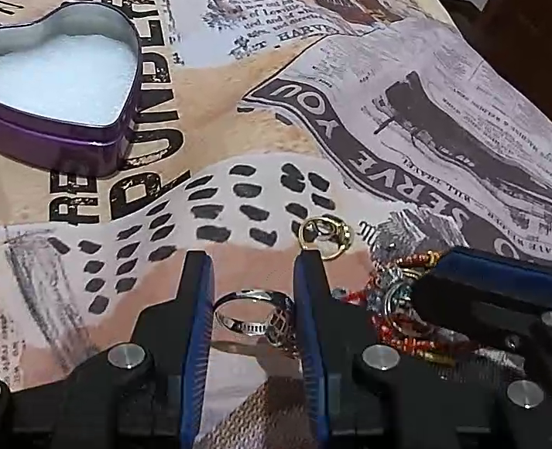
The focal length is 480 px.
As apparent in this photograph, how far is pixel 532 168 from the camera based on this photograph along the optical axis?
30.0 centimetres

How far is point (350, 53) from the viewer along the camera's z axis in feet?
0.951

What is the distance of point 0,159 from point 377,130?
20.2cm

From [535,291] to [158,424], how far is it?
0.111 meters

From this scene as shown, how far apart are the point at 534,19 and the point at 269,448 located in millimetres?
2200

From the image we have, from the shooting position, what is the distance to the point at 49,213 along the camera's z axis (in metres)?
0.198

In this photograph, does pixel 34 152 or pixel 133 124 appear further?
pixel 133 124

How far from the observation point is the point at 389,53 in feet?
1.100

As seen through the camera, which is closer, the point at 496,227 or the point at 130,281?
the point at 130,281

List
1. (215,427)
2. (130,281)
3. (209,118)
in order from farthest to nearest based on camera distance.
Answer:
(209,118) → (130,281) → (215,427)

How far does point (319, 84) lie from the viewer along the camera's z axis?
0.248 meters

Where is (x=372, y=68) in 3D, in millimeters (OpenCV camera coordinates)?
(62, -97, 286)

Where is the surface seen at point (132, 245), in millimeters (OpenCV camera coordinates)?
(-57, 10, 185)

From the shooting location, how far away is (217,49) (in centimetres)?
29.4

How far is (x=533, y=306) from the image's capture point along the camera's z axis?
121mm

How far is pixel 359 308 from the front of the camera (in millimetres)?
103

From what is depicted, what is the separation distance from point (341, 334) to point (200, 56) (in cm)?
24.1

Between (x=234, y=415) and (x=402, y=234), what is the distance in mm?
110

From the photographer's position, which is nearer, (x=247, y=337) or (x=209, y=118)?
(x=247, y=337)

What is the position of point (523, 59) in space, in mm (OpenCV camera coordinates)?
(1136, -703, 1852)

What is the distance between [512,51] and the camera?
1.896 m

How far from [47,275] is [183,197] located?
66 mm

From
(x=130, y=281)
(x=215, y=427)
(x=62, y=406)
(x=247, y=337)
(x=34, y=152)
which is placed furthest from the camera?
(x=34, y=152)
